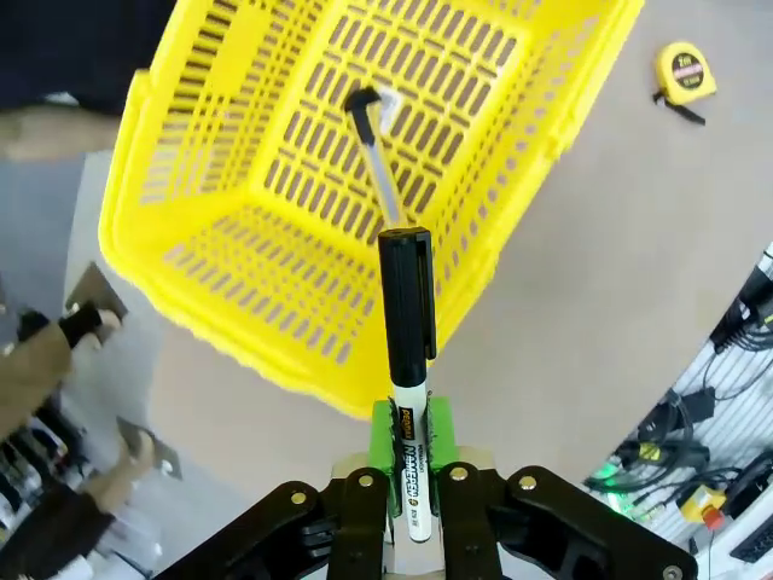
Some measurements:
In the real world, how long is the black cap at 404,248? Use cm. 4.8
